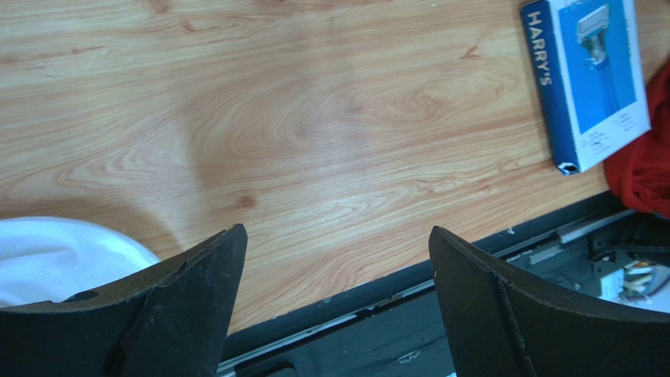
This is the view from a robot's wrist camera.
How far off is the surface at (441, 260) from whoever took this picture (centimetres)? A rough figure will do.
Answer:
13
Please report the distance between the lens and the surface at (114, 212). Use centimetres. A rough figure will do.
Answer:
26
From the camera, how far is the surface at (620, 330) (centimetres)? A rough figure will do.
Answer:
5
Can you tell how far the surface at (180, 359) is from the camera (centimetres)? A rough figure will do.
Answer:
9
